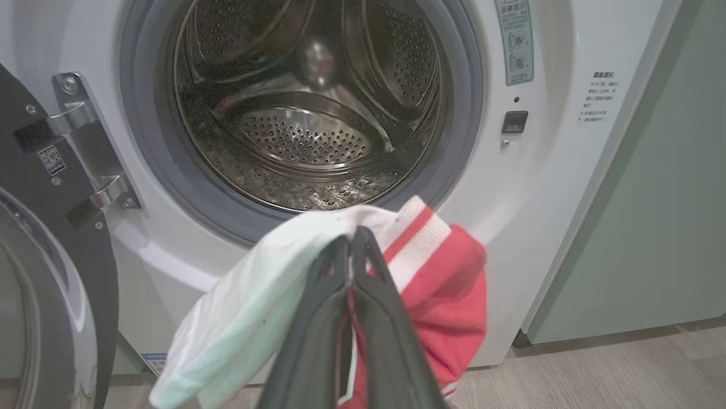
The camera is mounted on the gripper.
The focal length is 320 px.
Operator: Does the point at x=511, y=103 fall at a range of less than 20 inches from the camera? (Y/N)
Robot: Y
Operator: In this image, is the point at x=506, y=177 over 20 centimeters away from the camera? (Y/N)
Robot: Y
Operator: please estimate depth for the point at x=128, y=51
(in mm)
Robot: Approx. 246 millimeters
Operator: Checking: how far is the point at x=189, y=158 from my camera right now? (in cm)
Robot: Approx. 35.1 centimeters
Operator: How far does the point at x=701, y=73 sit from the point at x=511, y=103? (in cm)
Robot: Approx. 18.6 centimeters
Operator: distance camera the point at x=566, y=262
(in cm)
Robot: Approx. 44.6 centimeters
